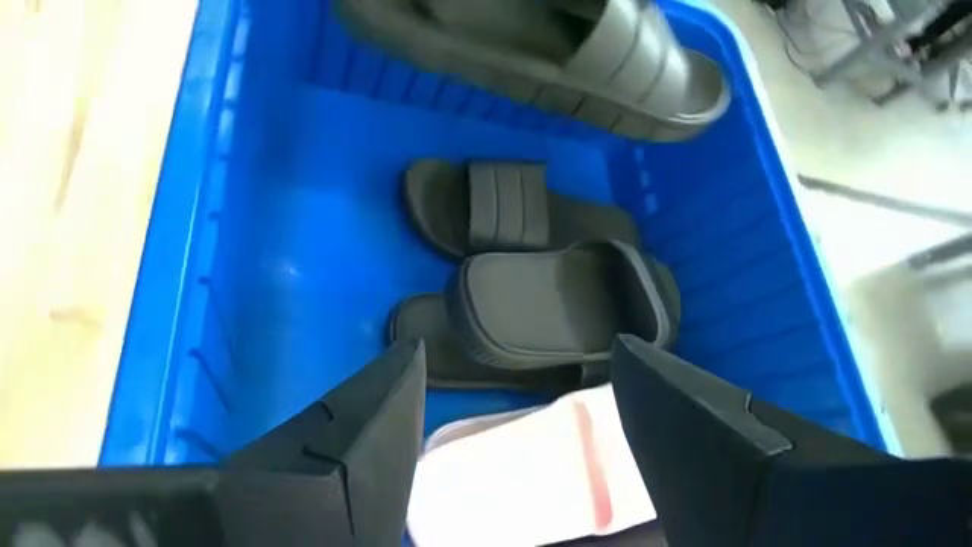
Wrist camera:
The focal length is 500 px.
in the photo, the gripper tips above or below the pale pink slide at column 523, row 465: above
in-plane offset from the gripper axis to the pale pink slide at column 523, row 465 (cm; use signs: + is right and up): 2, -20
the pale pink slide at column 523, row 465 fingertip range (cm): 27
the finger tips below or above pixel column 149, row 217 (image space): below
